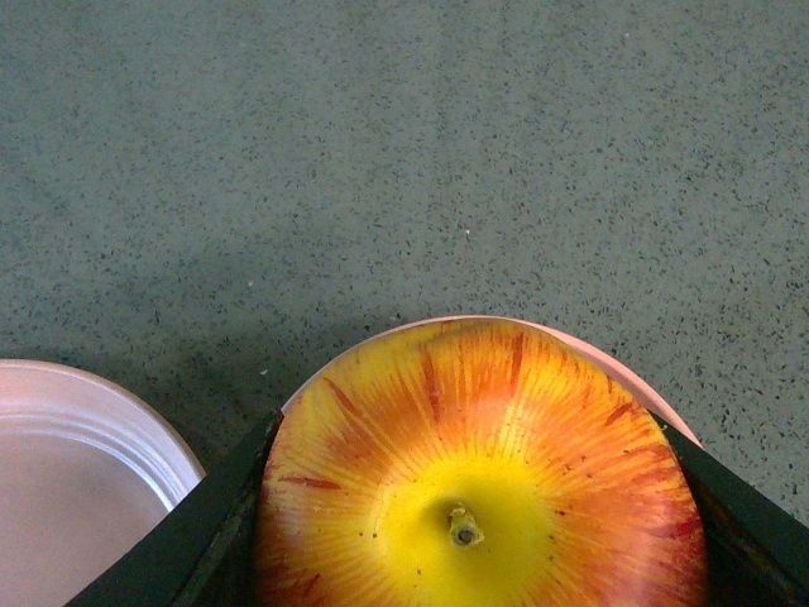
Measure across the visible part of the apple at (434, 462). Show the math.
Real size ~ 6.2 cm
Edge pixels: (268, 462), (676, 462)
Size in pixels = 676 - 268 = 408 px
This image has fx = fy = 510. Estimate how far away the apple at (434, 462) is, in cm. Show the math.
Depth = focal length * real size / size in pixels = 510 * 6.2 / 408 = 7.8 cm
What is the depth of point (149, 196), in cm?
25.3
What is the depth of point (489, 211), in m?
0.245
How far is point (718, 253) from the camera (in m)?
0.231
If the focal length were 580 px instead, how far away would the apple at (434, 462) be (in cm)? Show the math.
Depth = focal length * real size / size in pixels = 580 * 6.2 / 408 = 8.8 cm
